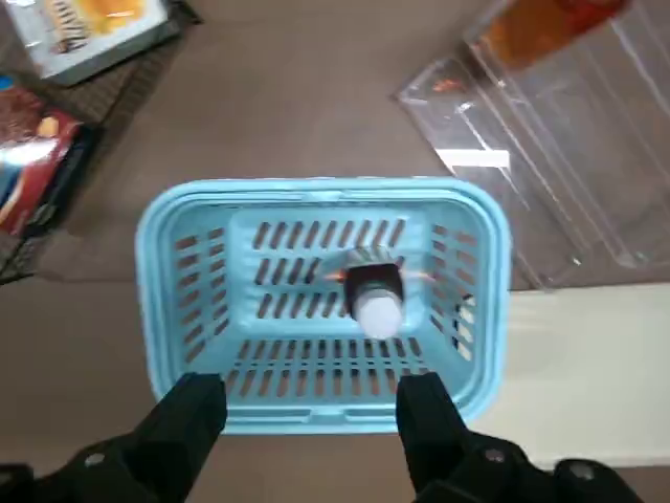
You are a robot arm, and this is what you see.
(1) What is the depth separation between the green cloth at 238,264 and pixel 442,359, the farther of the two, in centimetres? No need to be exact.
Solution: I can't answer that: there isn't a green cloth in the photo.
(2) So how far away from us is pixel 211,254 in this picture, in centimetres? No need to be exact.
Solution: 47 centimeters or so.
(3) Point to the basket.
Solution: 173,314
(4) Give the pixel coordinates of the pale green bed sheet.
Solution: I don't see the pale green bed sheet anywhere in the frame.
